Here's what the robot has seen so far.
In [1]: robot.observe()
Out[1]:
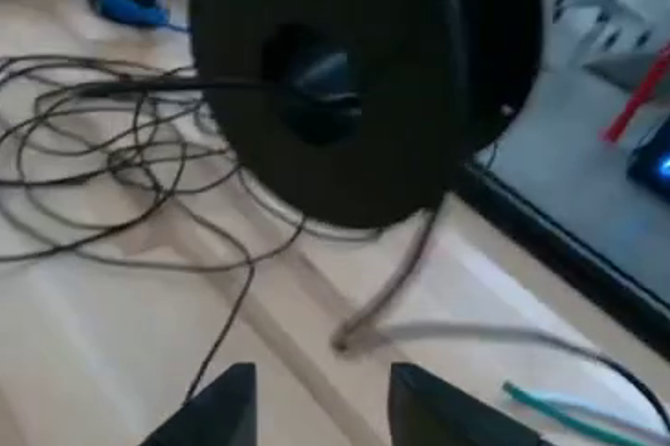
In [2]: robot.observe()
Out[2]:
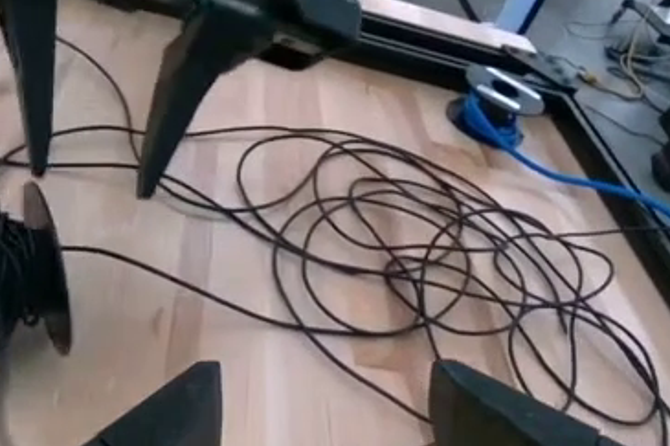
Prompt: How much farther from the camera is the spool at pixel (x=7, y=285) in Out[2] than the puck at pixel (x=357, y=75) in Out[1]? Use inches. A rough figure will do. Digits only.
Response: 4

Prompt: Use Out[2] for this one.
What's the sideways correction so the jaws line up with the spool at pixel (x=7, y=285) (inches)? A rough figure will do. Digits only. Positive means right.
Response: -4

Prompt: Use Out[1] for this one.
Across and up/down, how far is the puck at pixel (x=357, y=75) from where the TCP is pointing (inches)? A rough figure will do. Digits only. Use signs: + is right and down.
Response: (+0, -2)

